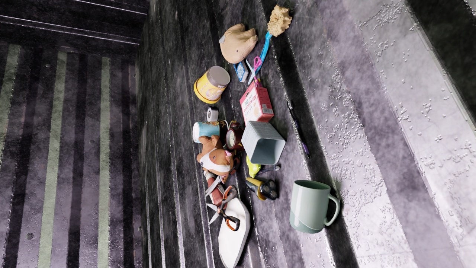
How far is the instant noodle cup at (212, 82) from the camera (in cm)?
135.5
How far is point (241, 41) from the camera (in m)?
1.130
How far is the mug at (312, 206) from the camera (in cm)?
78.2
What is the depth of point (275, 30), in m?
1.026
